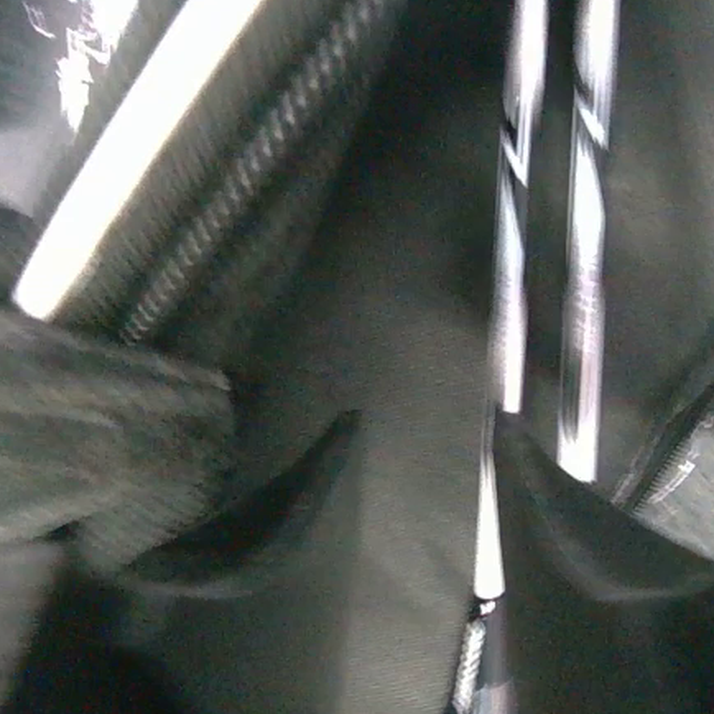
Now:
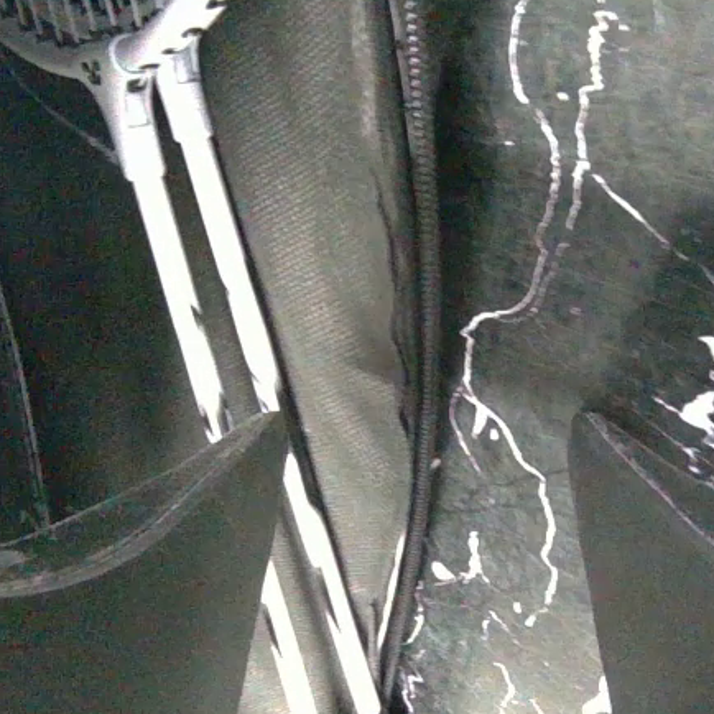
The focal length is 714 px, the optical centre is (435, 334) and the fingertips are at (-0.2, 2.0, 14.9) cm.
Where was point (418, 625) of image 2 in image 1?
[681, 470]
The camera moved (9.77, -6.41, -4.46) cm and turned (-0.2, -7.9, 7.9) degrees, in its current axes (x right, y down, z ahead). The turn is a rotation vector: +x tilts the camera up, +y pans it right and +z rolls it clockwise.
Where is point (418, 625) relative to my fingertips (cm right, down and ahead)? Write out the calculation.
Same point in image 1: (681, 470)
Lens distortion: small
With the camera's turn undone = (681, 470) rotated by (0.2, 7.9, -7.9) degrees = (815, 431)
Parallax in x = 815 - 418 = 397 px
Pixels from centre = 815 - 435 = 380 px
Depth = (focal length * move right - pixels from centre * move ahead) / parallax = (714 * 9.77 - 380 * (-4.46)) / 397 = (6975.78 - (-1694.8)) / 397 = 8670.58 / 397 = 21.8 cm
Right of the camera = (x - centre x) * depth / focal length = (418 - 435) * 21.8 / 714 = -0.5 cm
Down from the camera = (y - centre y) * depth / focal length = (625 - 334) * 21.8 / 714 = 8.9 cm
From the fingertips = (right, down, depth) - fingertips = (-0.5, 8.9, 21.8) - (-0.2, 2.0, 14.9) = (-0.3, 6.9, 6.9) cm
Between the fingers? no
